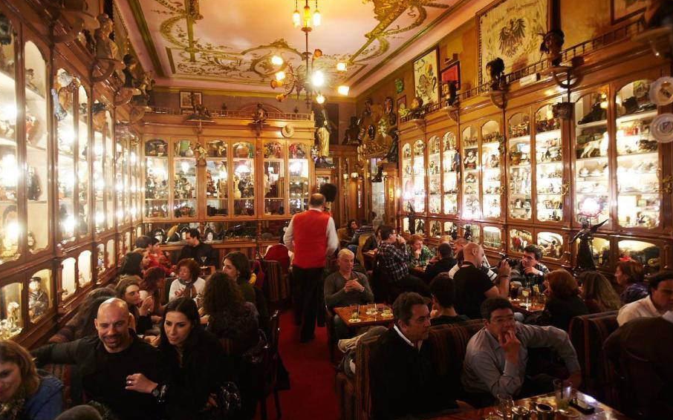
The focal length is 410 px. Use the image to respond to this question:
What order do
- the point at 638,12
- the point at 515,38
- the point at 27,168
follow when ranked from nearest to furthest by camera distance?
the point at 27,168, the point at 638,12, the point at 515,38

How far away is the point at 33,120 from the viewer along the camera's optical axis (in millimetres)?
3229

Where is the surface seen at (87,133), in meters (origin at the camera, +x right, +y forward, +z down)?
(-2.81, 4.56, -0.86)

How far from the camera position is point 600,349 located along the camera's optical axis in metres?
3.21

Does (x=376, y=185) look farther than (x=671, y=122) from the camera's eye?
Yes

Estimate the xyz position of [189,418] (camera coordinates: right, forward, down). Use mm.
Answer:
(-831, 2309, 1179)

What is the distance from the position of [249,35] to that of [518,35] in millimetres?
5194

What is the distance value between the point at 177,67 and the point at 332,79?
4.22 metres

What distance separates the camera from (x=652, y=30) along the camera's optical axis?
3.76m

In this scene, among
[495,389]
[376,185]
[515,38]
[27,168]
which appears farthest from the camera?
[376,185]

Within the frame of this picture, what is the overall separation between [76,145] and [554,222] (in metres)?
5.85

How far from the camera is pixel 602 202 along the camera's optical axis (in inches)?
194

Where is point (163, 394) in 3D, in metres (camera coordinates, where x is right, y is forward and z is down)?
(-0.96, 2.25, 1.02)

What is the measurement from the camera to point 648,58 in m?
4.25

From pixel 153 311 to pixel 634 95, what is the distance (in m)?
5.69

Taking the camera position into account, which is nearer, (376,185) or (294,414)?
(294,414)

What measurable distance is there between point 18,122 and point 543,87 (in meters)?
5.89

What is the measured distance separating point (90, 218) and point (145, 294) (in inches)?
52.3

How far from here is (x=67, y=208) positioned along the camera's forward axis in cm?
395

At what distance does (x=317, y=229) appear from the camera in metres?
5.42

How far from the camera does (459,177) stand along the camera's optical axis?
7.57m

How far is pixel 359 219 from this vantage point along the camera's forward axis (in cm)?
1375

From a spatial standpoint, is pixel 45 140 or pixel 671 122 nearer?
pixel 45 140
